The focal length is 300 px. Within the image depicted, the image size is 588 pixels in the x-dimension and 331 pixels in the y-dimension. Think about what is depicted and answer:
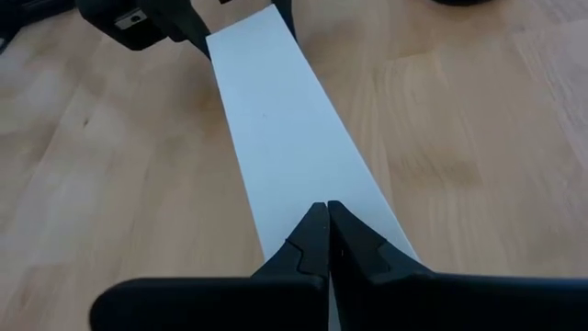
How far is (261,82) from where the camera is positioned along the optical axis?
6.17 inches

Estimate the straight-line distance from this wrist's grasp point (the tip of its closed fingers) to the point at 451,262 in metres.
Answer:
0.070

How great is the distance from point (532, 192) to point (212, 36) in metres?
0.194

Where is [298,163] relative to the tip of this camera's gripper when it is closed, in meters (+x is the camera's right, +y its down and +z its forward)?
(-0.009, -0.020, 0.017)

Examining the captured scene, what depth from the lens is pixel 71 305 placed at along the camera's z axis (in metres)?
0.184

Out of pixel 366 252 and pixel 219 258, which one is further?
pixel 219 258

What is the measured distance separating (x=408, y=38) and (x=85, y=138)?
266 mm

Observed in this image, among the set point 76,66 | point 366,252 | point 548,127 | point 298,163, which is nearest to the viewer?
point 366,252

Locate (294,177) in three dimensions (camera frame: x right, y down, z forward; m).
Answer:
(0.000, 0.005, 0.123)

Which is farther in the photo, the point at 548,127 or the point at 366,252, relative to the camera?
the point at 548,127

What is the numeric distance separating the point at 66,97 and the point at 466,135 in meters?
0.346

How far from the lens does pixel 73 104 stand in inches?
11.09

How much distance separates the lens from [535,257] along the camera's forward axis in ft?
0.414

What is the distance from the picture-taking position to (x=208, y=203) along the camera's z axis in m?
0.187

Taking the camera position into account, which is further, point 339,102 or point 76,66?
point 76,66

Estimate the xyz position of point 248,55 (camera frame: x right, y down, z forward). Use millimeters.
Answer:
(-26, -63, 171)

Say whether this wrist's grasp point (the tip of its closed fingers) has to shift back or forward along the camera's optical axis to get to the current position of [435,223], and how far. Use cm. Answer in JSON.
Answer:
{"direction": "forward", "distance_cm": 3.5}

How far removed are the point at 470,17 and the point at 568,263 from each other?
0.153 meters

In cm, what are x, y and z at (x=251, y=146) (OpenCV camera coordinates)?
(-2.0, -0.9, 13.8)

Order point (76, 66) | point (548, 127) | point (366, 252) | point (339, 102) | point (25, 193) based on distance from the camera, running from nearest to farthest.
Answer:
point (366, 252)
point (548, 127)
point (339, 102)
point (25, 193)
point (76, 66)

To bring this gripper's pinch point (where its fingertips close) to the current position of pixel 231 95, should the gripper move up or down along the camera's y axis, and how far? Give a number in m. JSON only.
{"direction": "up", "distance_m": 0.056}

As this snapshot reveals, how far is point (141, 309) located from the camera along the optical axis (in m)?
0.037

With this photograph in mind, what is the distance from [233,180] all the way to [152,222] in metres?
0.060

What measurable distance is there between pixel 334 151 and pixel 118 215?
16.3 centimetres

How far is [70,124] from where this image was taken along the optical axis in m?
0.268

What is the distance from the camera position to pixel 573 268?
0.397 feet

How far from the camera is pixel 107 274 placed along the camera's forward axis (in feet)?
0.612
